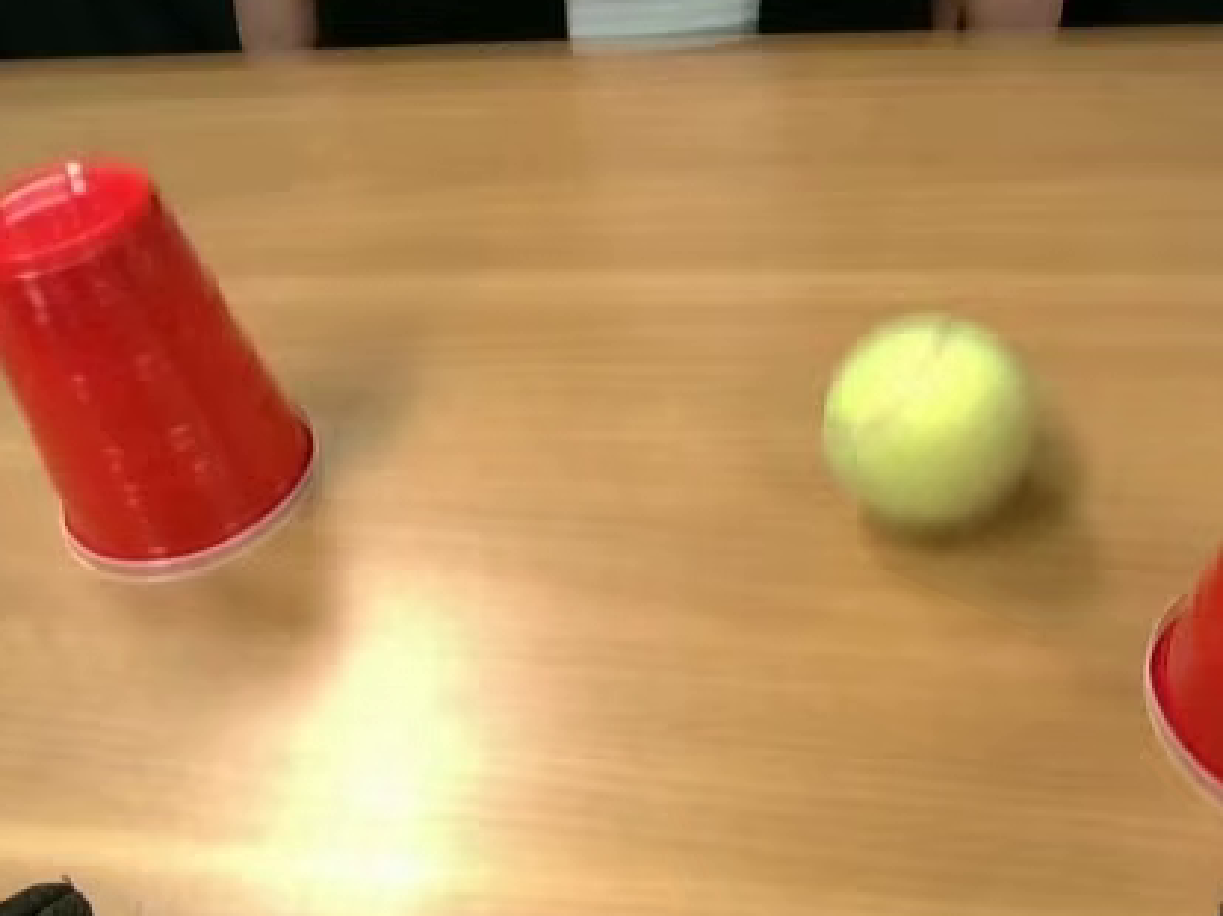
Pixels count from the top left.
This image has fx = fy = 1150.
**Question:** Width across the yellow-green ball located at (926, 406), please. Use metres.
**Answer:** roughly 0.063 metres

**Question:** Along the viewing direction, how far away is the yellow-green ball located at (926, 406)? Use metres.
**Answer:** roughly 0.338 metres

